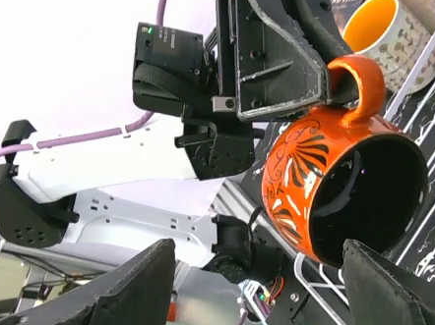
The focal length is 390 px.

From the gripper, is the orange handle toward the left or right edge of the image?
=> right
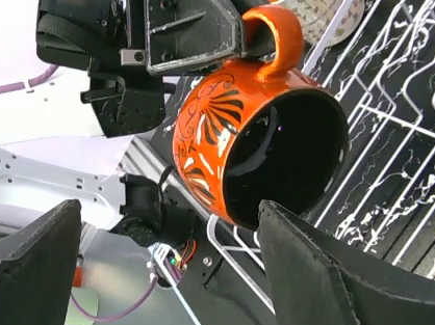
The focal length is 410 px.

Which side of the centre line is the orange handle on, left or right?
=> right
